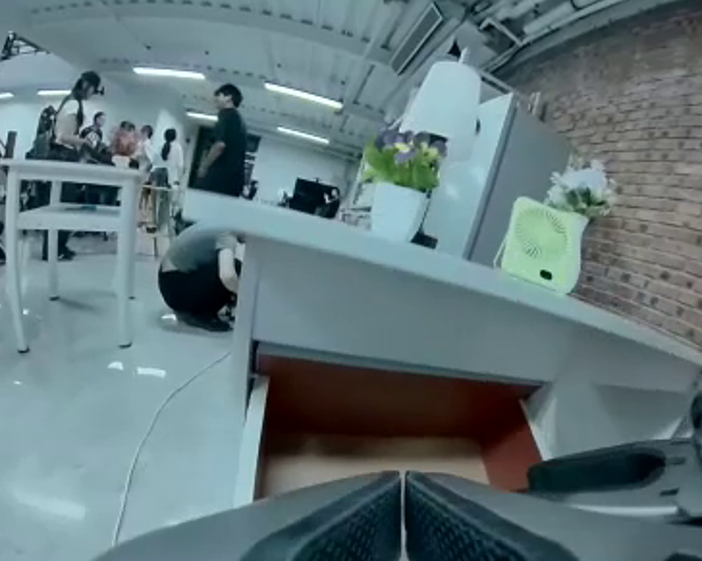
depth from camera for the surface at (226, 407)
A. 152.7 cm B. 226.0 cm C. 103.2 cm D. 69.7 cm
C
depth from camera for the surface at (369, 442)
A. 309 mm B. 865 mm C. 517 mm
A
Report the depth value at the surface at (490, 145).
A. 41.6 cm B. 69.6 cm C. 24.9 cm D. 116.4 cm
D
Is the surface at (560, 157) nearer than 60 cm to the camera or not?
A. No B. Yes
A
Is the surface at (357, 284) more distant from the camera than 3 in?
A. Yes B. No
A
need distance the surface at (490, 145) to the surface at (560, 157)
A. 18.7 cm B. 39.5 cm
B
